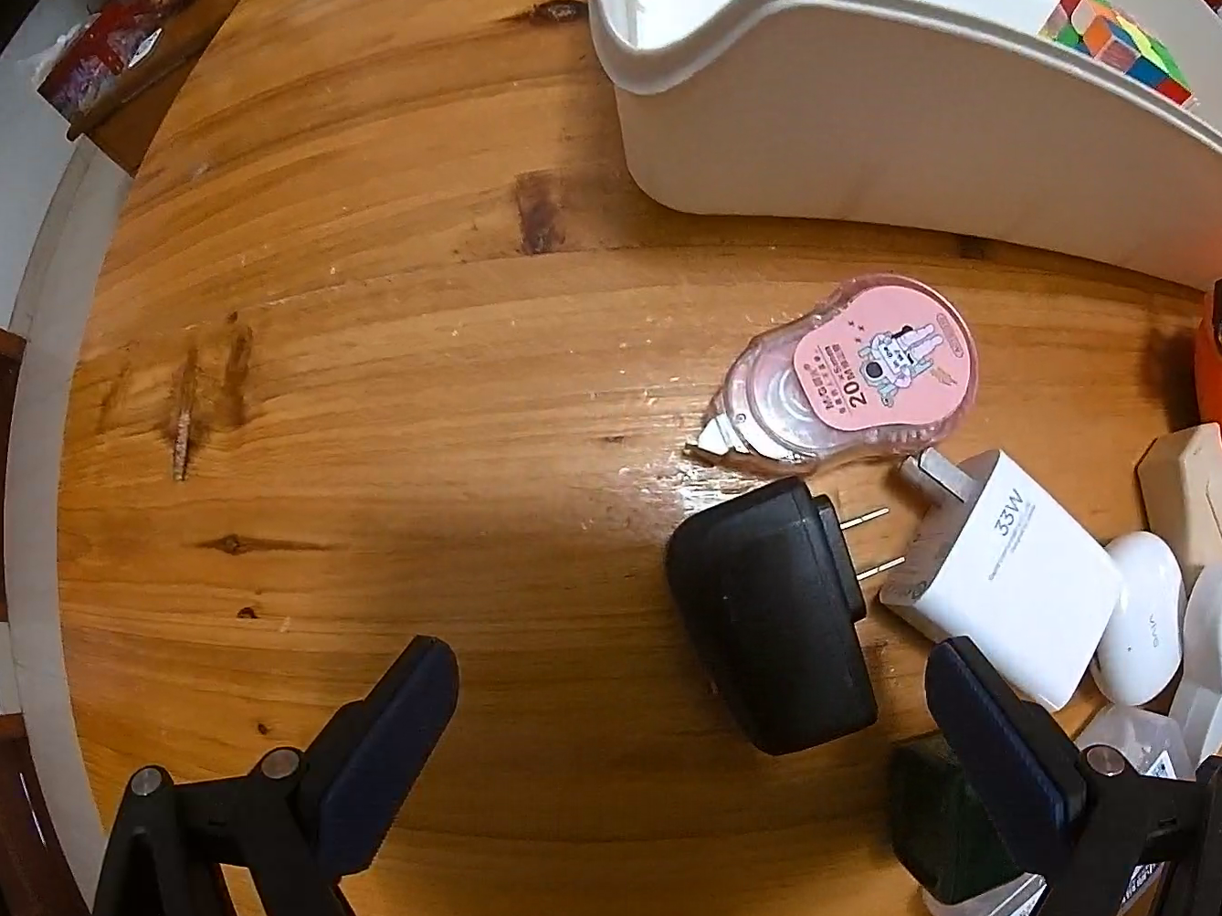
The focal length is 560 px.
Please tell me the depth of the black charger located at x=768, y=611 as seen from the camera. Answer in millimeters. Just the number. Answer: 107
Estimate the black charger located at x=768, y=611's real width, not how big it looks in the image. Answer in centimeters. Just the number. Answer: 3.7
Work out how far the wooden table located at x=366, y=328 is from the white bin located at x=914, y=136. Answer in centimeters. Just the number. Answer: 14.8
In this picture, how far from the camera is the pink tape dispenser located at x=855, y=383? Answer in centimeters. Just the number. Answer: 12.3
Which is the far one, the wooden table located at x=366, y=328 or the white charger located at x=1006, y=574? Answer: wooden table
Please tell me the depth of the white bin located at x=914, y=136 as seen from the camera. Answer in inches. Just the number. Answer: 4.0
